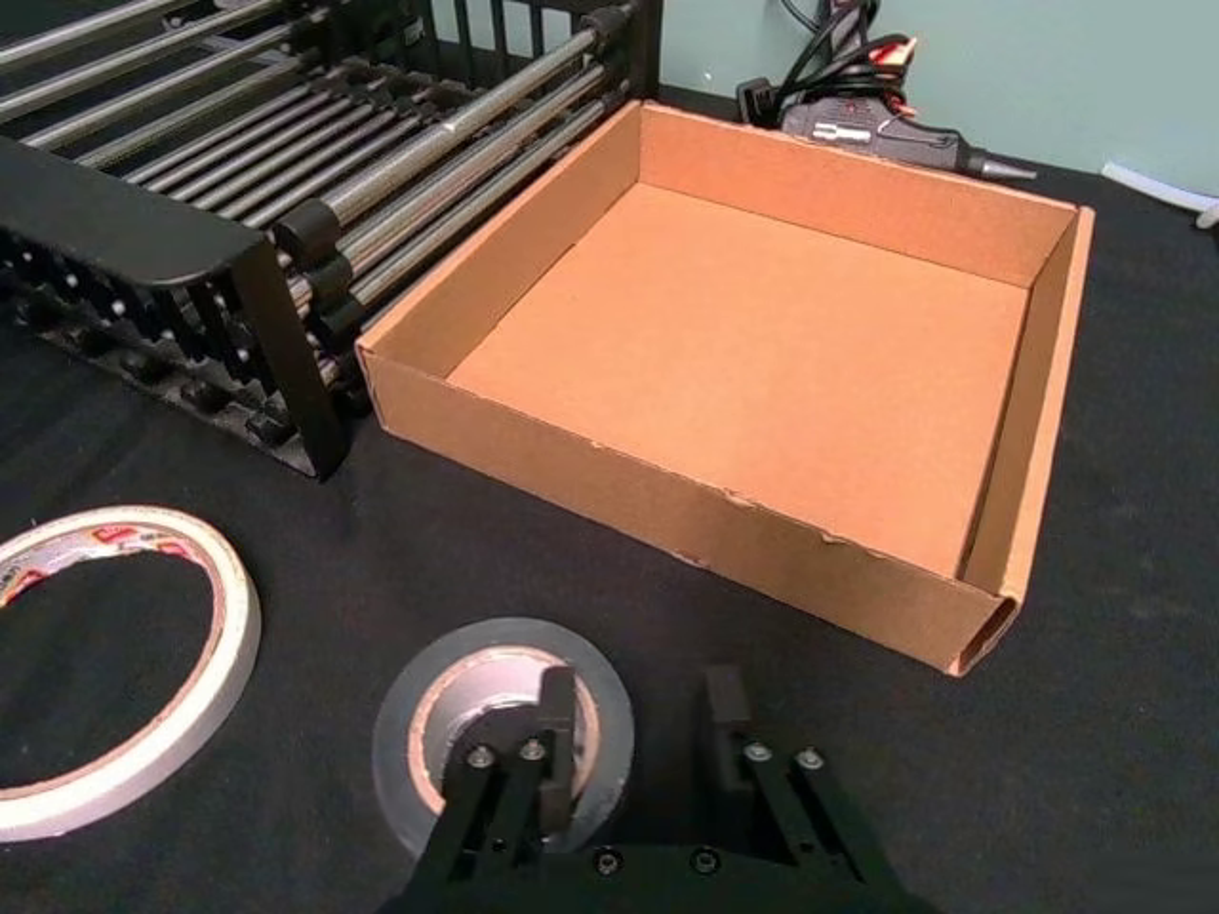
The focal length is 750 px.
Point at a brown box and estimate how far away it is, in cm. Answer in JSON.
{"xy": [711, 524], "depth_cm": 21.0}
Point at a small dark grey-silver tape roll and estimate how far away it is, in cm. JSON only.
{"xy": [402, 745], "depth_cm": 18.1}
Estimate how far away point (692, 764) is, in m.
0.190
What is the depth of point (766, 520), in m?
0.197
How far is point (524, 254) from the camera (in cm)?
30.1
